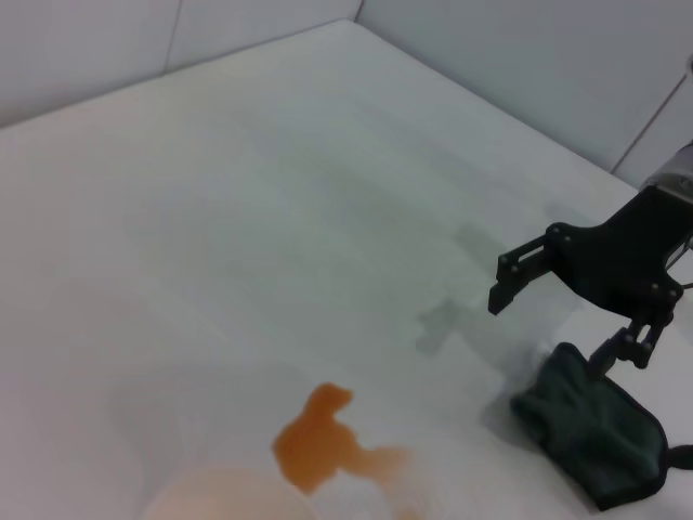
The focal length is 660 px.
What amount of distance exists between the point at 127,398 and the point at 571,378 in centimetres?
30.5

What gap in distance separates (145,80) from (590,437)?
0.451m

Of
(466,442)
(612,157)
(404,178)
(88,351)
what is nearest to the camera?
(88,351)

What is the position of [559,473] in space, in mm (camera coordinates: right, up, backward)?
(138, -133, -419)

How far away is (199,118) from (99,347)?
10.45 inches

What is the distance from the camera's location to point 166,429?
337mm

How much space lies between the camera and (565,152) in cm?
83.3

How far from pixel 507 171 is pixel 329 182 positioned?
24.9 cm

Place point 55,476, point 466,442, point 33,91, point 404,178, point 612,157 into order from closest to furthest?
point 55,476 < point 466,442 < point 33,91 < point 404,178 < point 612,157

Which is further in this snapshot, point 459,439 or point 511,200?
point 511,200

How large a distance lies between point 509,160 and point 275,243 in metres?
0.372

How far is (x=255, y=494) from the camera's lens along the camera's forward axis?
329 mm

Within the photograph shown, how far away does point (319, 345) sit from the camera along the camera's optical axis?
0.422 m

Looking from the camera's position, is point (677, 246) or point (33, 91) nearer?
point (677, 246)

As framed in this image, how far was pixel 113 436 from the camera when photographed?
0.324 meters

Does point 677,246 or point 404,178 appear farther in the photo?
point 404,178

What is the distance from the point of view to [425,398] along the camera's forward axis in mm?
423

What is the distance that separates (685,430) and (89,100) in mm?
523

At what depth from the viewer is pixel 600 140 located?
0.829m

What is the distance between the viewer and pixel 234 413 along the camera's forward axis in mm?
360

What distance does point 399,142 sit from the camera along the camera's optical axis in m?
0.678

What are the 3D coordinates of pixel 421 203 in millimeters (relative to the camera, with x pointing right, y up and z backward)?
(75, 55, -604)

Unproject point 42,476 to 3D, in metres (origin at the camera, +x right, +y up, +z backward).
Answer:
(-0.133, -0.095, -0.298)
